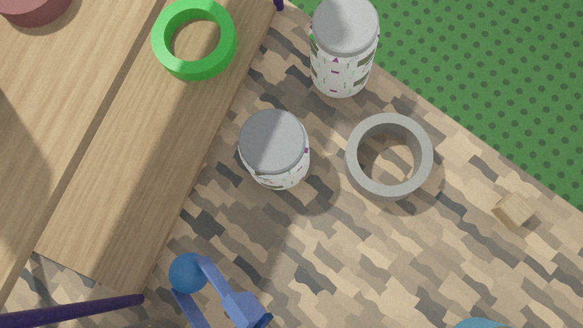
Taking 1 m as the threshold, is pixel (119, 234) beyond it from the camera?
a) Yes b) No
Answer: b
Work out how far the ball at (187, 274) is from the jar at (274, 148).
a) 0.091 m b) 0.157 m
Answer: b
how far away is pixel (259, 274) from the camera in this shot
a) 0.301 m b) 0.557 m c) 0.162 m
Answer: b
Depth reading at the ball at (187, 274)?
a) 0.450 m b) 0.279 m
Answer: a
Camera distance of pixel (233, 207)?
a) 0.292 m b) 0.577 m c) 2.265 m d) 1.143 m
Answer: b
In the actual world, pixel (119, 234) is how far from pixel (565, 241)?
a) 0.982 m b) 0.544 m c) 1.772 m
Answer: b
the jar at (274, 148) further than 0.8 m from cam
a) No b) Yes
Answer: a
